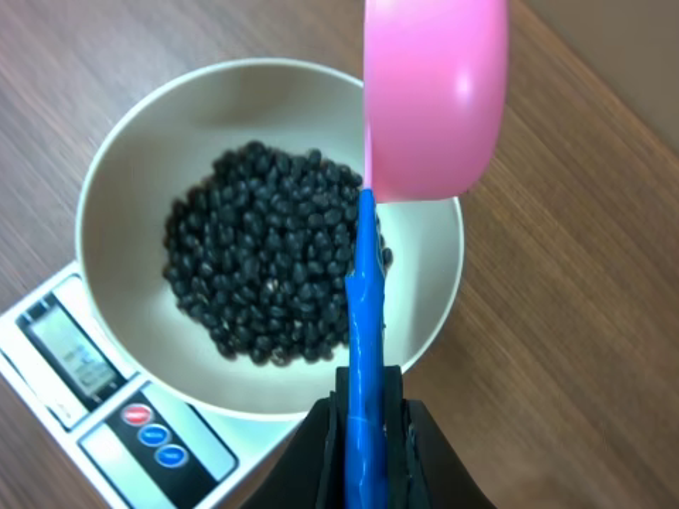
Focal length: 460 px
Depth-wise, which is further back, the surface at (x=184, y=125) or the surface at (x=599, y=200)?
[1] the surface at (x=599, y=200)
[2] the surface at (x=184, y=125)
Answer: [1]
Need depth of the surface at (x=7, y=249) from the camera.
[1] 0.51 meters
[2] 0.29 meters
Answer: [2]
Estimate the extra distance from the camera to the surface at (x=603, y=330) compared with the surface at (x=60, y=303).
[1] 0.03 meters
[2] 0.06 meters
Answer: [2]
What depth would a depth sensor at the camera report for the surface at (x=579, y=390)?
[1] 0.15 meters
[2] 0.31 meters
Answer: [2]
